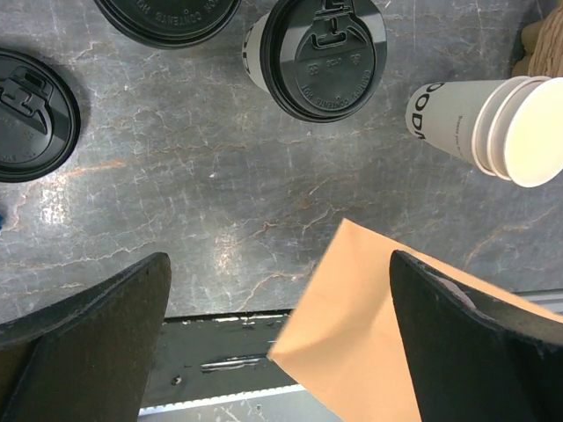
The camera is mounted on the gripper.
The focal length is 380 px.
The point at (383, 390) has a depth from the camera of 22.4 cm.
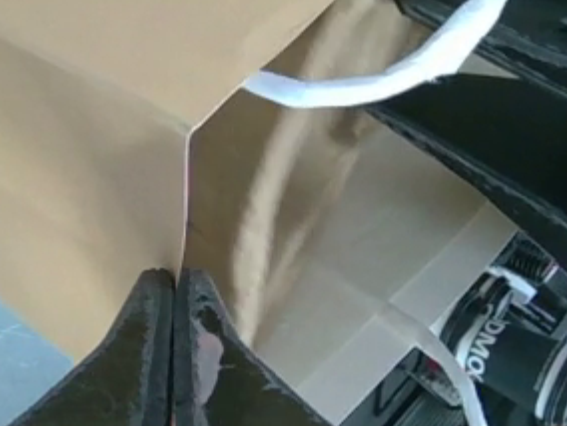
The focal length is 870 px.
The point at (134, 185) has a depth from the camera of 13.7 cm.
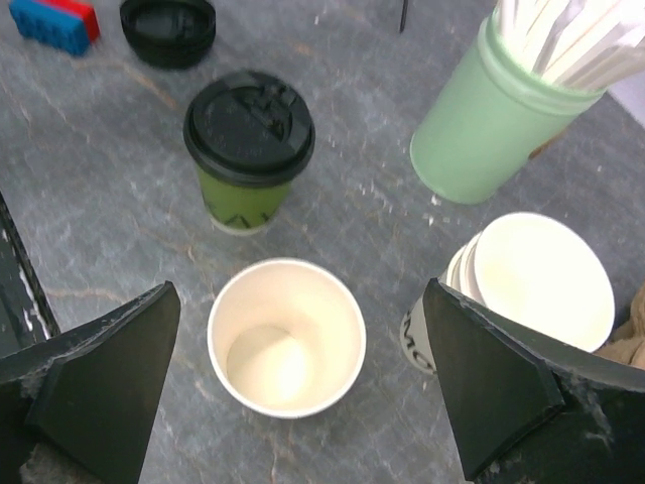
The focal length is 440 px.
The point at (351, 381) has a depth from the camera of 23.6 cm.
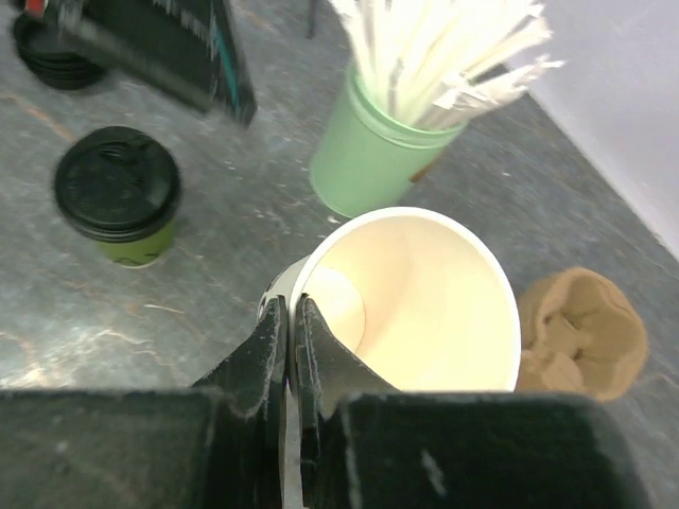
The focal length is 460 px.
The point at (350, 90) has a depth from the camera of 36.7 cm.
